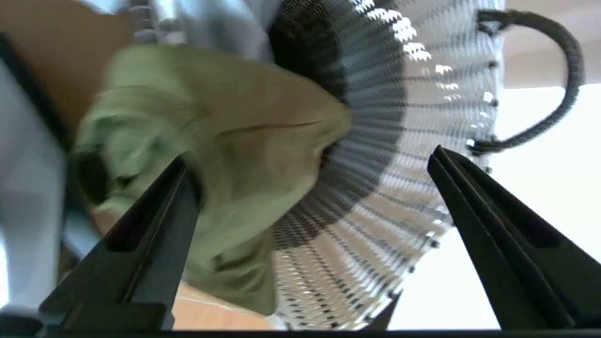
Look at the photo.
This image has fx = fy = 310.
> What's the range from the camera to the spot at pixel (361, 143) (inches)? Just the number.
21.2
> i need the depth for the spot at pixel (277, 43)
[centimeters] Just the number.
66.4
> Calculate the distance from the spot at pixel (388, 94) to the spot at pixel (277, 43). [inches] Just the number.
11.6
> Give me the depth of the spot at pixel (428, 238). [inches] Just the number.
13.5
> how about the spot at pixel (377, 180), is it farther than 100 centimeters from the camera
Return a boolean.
false
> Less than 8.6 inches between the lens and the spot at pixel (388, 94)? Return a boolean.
false
